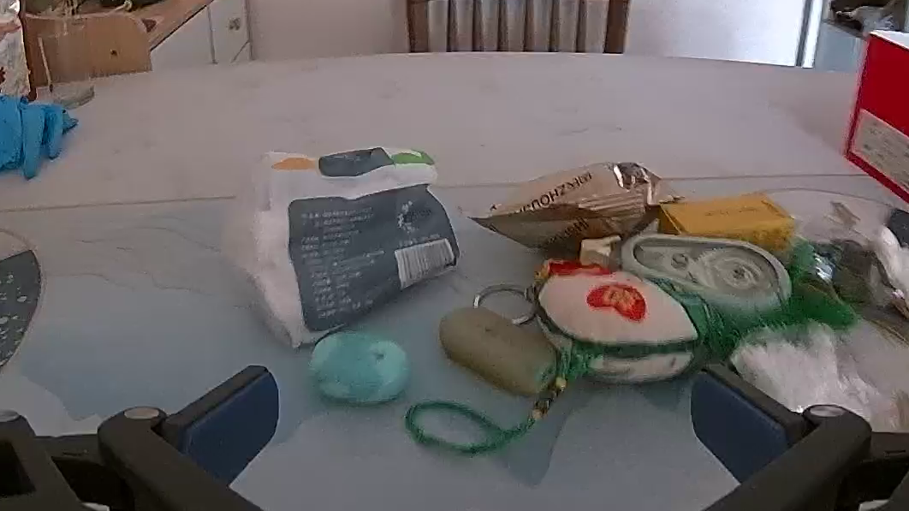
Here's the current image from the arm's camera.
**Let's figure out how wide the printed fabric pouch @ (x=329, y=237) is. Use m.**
0.077 m

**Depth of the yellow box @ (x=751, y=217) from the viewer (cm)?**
32.1 cm

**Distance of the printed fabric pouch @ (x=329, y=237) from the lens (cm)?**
27.9 cm

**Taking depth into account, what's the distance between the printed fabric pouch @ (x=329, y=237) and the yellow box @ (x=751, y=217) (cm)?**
21.5 cm

